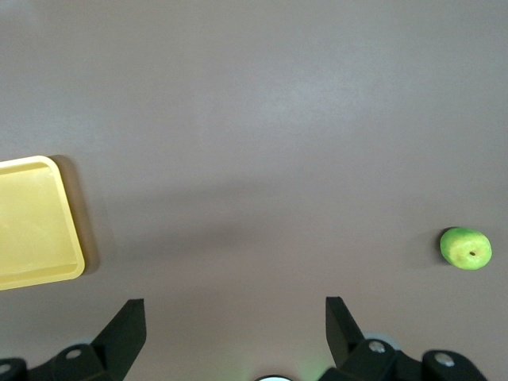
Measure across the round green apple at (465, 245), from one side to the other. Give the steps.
Real size ≈ 7.9 cm
Edge pixels: (465, 228), (465, 269)
Size in pixels = 269 - 228 = 41 px
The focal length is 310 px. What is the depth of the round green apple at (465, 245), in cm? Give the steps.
Distance = focal length × real size / size in pixels = 310 × 7.9 / 41 = 59.7 cm
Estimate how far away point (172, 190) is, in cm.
63.6
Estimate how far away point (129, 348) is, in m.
0.131
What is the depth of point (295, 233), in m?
0.645
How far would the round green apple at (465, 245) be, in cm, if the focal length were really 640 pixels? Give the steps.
Distance = focal length × real size / size in pixels = 640 × 7.9 / 41 = 123.3 cm
